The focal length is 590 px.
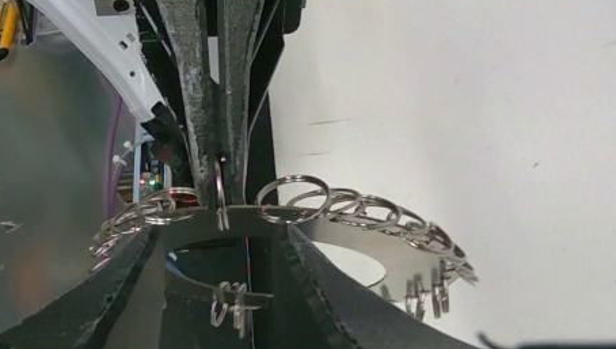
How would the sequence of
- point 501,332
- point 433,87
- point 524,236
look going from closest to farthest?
point 501,332
point 524,236
point 433,87

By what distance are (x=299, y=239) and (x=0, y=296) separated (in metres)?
0.594

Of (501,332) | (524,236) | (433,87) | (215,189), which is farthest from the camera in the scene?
(433,87)

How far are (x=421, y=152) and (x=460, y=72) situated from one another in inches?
4.72

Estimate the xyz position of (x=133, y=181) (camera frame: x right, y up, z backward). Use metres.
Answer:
(-0.205, -0.008, -0.665)

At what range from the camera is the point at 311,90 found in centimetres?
71.4

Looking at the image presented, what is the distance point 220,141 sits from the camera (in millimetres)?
166

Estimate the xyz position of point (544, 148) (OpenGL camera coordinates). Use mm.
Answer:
(245, 28, -657)

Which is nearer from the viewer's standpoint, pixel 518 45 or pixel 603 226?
pixel 603 226

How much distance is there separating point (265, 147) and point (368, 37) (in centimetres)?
19.9

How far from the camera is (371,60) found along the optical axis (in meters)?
0.730

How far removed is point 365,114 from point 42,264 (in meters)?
0.405

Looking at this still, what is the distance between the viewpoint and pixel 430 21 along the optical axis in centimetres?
75.3

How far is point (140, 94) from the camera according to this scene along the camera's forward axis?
532 mm

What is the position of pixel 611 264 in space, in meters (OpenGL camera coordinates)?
(0.280, -0.084, -0.594)

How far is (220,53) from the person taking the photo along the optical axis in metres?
0.163

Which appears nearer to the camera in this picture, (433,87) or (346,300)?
(346,300)

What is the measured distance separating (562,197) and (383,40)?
0.274 meters

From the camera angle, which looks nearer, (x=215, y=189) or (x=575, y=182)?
(x=215, y=189)

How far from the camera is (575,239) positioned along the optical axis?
60.7 centimetres

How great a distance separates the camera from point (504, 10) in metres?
0.755

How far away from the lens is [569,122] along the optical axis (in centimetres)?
67.2
